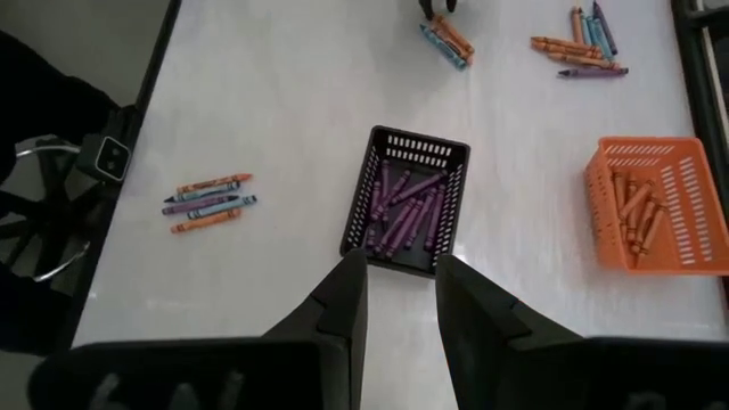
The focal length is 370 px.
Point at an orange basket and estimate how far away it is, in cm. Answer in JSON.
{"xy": [664, 160], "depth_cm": 43.0}
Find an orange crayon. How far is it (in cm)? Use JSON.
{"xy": [229, 215], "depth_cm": 43.9}
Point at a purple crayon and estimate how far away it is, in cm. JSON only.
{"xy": [441, 187], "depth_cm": 44.0}
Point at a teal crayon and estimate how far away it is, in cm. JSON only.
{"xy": [229, 187], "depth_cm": 45.0}
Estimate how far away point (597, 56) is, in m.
0.488
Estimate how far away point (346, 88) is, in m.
0.498
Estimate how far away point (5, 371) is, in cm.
113.6
